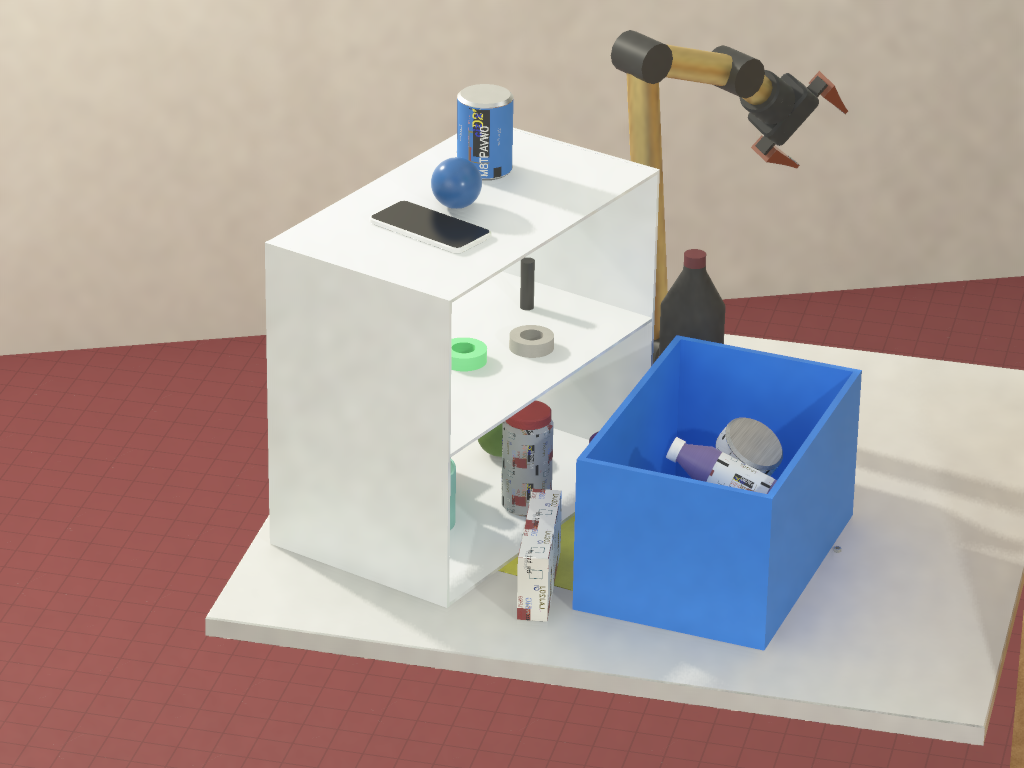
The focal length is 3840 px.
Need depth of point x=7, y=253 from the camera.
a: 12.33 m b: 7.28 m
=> b
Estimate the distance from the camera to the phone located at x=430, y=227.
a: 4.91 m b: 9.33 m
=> a
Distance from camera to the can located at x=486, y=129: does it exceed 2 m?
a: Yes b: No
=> a
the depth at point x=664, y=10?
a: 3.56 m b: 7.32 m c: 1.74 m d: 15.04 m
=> b
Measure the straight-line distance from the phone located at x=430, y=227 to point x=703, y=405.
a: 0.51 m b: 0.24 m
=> a
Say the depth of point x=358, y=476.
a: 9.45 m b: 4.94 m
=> b
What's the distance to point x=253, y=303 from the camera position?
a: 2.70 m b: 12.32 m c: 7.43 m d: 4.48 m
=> c
